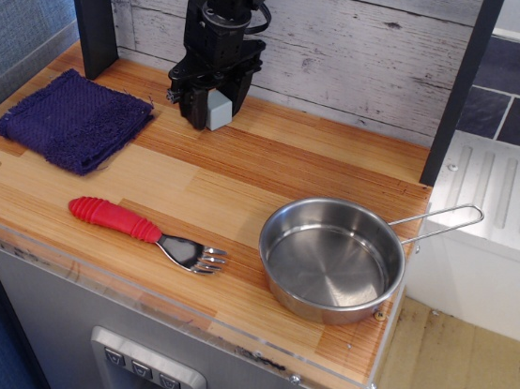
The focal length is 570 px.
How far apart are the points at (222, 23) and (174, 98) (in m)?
0.076
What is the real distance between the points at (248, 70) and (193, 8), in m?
0.076
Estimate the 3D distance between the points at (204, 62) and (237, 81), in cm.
4.8
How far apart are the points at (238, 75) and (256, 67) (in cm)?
2.4
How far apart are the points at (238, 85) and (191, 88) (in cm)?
5.8
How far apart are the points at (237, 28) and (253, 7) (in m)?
0.021
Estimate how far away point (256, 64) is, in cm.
52.5
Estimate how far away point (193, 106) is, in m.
0.492
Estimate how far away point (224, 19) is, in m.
0.450
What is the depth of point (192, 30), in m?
0.482
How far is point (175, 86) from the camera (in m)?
0.476
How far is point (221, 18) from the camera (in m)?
0.450
